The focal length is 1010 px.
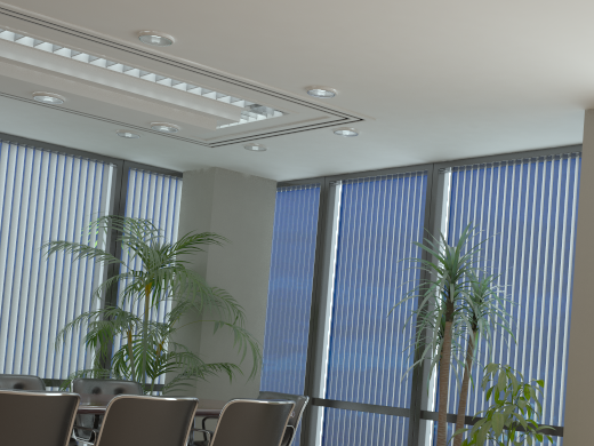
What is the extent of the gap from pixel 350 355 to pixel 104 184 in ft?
10.0

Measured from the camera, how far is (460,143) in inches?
330

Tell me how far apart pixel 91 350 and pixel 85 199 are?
152 centimetres

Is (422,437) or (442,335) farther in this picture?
(422,437)

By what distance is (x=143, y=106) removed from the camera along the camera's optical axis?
7558mm

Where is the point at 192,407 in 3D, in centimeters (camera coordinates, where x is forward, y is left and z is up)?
(664, 69, -122)

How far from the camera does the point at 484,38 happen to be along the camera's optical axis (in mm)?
5743

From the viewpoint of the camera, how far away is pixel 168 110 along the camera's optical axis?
769cm

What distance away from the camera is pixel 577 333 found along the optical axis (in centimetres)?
673

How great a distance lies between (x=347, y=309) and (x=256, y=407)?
324cm

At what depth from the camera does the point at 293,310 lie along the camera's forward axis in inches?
423

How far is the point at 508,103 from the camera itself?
7027 mm

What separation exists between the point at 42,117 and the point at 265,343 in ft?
11.6

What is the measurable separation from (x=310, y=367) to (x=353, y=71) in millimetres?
4283

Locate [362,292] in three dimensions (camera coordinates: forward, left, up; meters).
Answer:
(9.95, -0.65, -0.69)

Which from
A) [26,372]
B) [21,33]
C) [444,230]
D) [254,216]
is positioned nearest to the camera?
[21,33]

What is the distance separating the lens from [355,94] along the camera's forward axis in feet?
23.6

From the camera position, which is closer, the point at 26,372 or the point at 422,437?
the point at 422,437

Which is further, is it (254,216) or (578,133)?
(254,216)

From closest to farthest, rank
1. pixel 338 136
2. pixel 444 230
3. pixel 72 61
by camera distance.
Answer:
pixel 72 61, pixel 338 136, pixel 444 230

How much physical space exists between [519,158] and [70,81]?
12.1 ft

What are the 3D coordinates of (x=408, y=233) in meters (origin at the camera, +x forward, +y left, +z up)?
(9.57, -1.06, -0.10)

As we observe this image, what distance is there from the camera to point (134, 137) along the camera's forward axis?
9.29m
